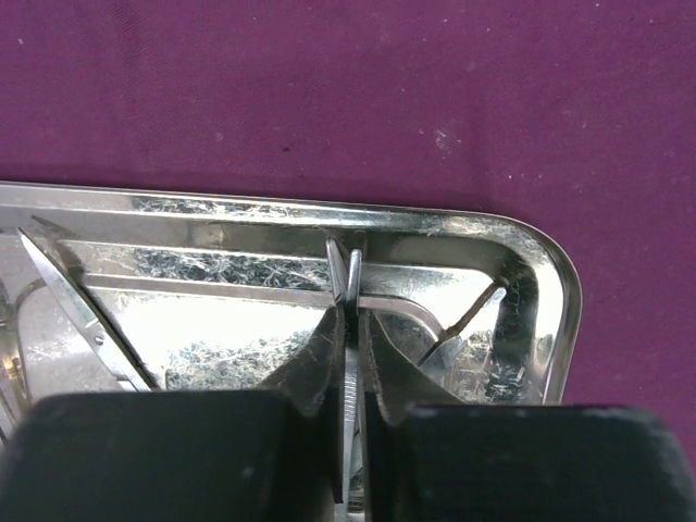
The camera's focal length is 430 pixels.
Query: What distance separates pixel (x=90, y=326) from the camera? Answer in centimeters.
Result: Approximately 16.4 centimeters
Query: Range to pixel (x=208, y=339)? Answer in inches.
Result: Approximately 6.4 inches
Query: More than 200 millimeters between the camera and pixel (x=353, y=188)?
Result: No
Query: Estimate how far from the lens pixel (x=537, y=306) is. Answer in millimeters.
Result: Approximately 150 millimeters
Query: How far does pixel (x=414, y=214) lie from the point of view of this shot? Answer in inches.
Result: Approximately 5.6 inches
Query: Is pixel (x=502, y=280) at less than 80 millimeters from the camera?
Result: No
